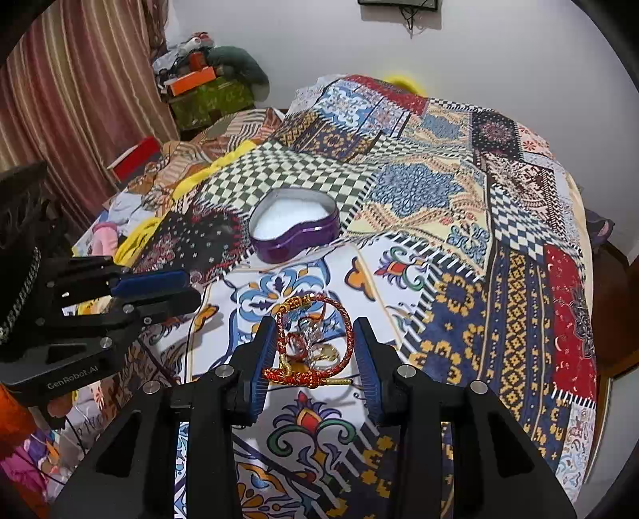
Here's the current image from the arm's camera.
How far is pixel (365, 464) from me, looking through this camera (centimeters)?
9.6 centimetres.
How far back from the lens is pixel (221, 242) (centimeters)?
29.7 centimetres.
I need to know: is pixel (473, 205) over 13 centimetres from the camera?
Yes.
